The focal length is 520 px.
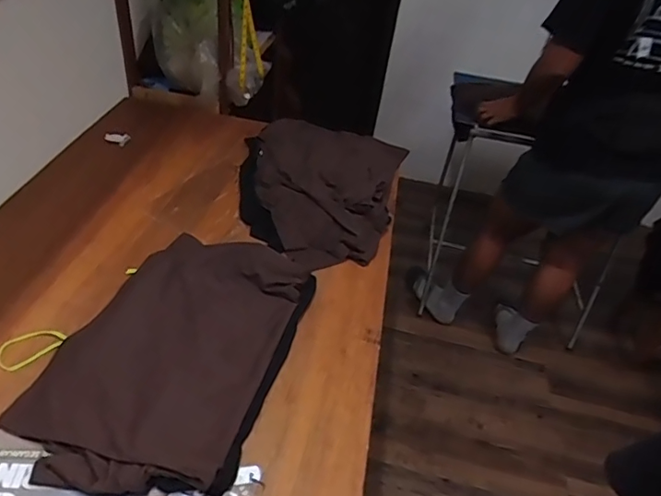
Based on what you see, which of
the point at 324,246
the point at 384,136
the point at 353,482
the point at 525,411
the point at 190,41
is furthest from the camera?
the point at 384,136

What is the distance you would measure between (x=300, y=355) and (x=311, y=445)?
168 millimetres

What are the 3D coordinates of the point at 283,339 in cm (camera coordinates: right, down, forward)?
(-8.9, 17.2, 97.0)

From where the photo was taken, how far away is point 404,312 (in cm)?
223.1

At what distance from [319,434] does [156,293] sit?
0.40 meters

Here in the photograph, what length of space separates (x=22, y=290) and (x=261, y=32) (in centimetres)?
147.9

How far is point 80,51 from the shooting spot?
1.41 meters

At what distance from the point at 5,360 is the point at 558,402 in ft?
6.09

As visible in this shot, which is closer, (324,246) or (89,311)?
(89,311)

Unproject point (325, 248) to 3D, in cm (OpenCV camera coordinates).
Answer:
(-1.2, 0.1, 119.3)

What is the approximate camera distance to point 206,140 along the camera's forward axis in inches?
58.96

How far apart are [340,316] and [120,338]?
0.43 m

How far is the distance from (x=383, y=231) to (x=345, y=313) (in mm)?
298

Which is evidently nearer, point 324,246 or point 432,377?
point 324,246

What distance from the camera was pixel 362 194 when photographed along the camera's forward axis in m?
1.24

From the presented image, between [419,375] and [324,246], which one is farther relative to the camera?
[419,375]

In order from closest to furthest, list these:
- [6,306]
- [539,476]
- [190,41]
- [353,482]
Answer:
[353,482]
[6,306]
[190,41]
[539,476]

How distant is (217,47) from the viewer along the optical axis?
1.49 meters

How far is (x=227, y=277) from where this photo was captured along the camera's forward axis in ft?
3.35

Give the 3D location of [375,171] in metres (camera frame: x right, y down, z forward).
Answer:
(0.120, -0.206, 1.417)

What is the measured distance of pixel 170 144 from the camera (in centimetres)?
145.9

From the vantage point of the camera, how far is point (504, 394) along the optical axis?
78.00 inches

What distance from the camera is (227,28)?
1480 mm
